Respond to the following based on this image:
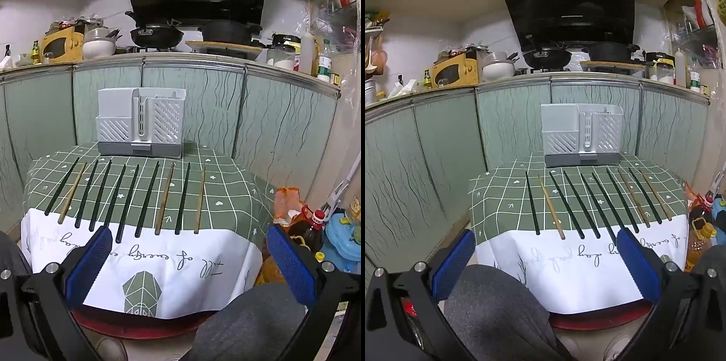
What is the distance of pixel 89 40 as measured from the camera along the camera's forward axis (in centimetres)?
71.3

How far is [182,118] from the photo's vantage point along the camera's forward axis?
470 mm

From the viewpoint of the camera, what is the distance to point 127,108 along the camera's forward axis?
467mm

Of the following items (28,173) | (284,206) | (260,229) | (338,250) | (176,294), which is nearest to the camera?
(176,294)

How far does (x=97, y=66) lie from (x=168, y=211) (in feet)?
2.831

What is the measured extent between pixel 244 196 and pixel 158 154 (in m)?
0.253

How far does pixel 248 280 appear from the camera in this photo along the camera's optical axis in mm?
349

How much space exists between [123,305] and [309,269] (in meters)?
0.201

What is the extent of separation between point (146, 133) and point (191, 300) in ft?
1.350

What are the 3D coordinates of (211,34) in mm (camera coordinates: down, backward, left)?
(-776, -794, -156)

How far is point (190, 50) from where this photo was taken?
3.708ft

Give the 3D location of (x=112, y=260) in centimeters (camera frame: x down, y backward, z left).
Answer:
(11.1, -23.6, 9.5)

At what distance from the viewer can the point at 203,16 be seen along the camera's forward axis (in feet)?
3.061

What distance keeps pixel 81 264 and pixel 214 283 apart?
0.250 m

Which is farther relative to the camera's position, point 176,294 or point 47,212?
point 47,212

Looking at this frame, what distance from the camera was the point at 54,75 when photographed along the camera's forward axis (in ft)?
2.353

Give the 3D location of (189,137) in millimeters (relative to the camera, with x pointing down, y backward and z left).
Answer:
(-197, -857, -40)

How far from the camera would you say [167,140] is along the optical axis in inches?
19.74

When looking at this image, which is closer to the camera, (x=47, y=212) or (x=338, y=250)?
(x=47, y=212)

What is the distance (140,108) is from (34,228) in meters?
0.370

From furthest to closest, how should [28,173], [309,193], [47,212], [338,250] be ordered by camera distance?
[309,193] → [338,250] → [28,173] → [47,212]

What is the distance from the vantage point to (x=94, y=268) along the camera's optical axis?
0.277ft

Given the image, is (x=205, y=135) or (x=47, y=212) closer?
(x=47, y=212)
